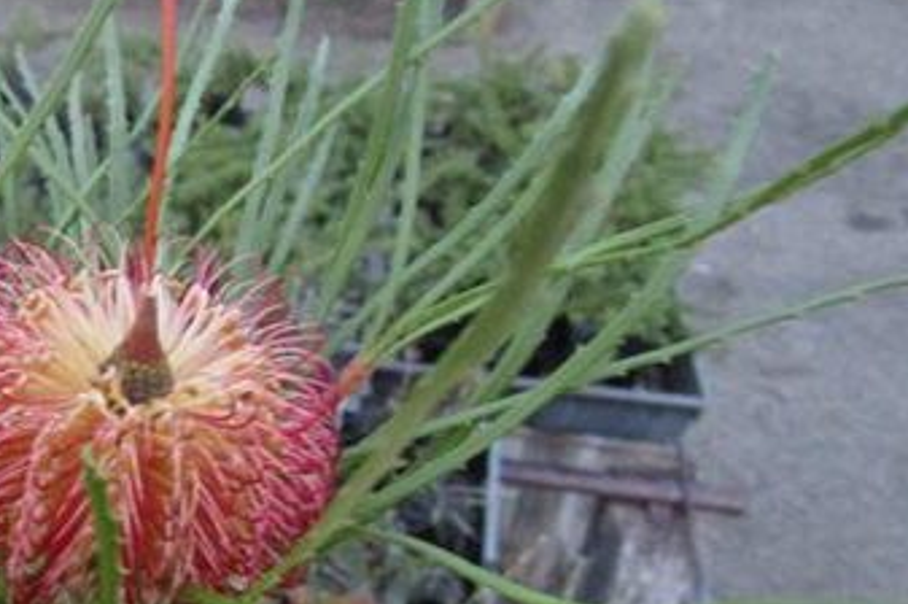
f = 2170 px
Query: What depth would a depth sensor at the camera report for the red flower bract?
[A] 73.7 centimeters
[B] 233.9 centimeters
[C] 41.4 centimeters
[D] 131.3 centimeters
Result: [C] 41.4 centimeters
